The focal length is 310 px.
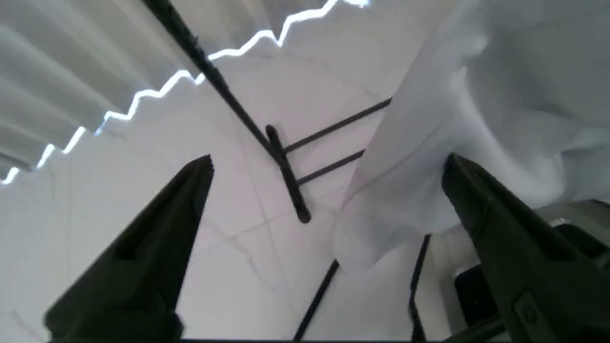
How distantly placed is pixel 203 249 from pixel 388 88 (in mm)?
891

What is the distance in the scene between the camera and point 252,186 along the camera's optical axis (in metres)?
1.130

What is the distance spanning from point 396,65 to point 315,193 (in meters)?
0.594

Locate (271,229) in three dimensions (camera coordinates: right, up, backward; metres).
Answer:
(-0.107, -0.192, -1.045)

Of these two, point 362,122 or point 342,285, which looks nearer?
point 342,285

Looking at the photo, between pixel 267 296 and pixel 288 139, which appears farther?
pixel 288 139

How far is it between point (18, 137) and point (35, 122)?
0.116 m

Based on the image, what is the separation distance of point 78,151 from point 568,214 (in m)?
1.801

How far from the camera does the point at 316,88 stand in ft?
4.051

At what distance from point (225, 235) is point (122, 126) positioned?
804 millimetres

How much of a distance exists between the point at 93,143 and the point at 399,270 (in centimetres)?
143.6

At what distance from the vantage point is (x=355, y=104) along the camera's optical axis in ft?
3.807

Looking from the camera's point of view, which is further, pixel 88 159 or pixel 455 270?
pixel 88 159

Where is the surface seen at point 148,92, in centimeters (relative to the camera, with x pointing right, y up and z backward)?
(-73.3, 37.8, -145.3)

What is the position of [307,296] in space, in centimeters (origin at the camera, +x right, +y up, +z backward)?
(1.4, -37.6, -92.7)

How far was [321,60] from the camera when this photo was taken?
1286mm

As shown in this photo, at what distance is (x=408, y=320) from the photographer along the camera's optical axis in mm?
833

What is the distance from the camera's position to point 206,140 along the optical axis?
1.273 m

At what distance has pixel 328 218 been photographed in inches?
39.74

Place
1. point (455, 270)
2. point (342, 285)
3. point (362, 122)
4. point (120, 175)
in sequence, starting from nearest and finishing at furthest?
point (455, 270) < point (342, 285) < point (362, 122) < point (120, 175)

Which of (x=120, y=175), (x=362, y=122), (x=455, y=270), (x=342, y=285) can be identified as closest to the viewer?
(x=455, y=270)

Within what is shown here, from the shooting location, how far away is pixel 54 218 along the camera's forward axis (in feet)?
4.289

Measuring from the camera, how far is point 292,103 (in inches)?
48.65
